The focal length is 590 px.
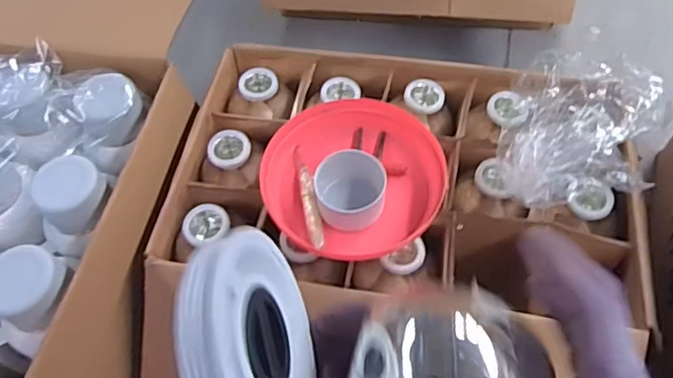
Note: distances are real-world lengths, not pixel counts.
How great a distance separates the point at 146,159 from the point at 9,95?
238 millimetres

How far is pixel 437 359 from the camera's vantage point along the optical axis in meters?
0.33

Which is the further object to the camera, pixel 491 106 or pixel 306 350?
pixel 491 106

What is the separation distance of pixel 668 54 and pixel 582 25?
18.4cm

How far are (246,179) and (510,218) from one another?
14.46 inches

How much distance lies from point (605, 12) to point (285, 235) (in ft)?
3.04

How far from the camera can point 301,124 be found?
2.642 feet

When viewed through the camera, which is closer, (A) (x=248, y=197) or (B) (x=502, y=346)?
(B) (x=502, y=346)

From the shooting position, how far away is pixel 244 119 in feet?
2.91

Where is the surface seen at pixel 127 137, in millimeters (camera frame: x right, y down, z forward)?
(-289, -73, 819)

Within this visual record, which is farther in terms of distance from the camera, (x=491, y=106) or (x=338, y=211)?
(x=491, y=106)

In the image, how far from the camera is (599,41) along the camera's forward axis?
1.20 m

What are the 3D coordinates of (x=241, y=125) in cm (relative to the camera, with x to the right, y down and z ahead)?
(-14.2, -9.7, 88.4)

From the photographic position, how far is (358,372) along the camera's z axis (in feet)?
1.12

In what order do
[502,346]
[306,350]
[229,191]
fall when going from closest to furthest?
[502,346] → [306,350] → [229,191]

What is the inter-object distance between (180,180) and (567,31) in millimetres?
867

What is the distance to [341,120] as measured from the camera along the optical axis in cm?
81.8

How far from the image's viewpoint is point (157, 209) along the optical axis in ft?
2.55

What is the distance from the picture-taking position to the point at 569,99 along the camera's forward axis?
27.68 inches

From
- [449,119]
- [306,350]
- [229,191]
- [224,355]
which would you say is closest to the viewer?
[224,355]

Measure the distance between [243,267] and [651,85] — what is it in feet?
1.85

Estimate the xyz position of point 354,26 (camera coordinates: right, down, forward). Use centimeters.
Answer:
(4.0, -35.5, 126.1)

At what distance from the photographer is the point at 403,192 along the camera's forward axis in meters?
0.76
